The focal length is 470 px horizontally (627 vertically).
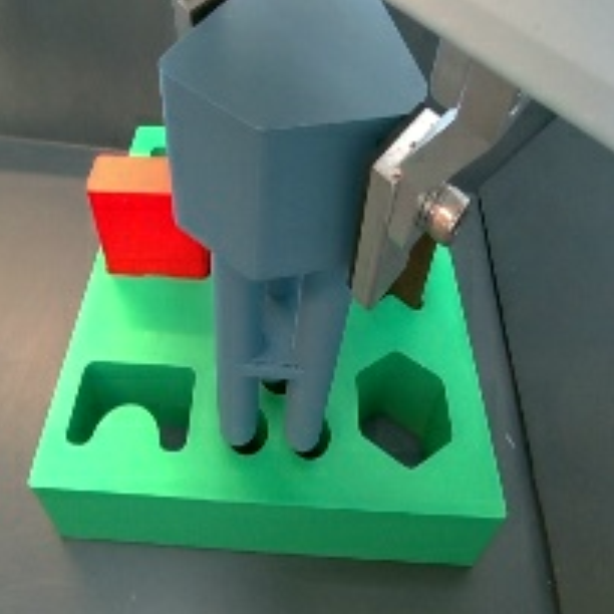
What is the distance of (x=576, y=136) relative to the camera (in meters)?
0.37

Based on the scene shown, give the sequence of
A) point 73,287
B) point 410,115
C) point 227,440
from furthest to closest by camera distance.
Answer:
point 73,287
point 227,440
point 410,115

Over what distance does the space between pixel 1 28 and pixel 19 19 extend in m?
0.02

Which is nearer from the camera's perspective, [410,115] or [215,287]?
[410,115]

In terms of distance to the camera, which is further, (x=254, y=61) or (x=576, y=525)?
(x=576, y=525)

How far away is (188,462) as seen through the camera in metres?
0.23

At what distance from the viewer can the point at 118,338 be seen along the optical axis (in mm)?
263

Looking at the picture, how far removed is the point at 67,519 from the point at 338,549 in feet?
0.47

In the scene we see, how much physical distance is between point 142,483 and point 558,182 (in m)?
0.33

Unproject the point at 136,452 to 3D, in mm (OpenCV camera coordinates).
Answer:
(-85, 55, 230)

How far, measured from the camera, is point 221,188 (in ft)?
0.45

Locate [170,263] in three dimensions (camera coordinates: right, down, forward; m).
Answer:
(-0.084, -0.020, 0.282)

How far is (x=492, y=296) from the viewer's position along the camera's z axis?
368 millimetres

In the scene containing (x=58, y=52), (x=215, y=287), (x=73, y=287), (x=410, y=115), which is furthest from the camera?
(x=58, y=52)

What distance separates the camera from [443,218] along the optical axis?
11.1 centimetres

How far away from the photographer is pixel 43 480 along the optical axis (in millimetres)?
219

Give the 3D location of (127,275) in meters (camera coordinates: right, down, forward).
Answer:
(-0.112, -0.015, 0.286)

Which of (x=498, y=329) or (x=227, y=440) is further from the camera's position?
(x=498, y=329)

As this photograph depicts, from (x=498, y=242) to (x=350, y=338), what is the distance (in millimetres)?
175

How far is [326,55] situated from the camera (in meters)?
0.13

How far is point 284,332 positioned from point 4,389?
0.21 m

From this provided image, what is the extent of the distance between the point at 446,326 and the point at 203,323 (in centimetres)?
14.4

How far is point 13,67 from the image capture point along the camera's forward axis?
1.316 ft
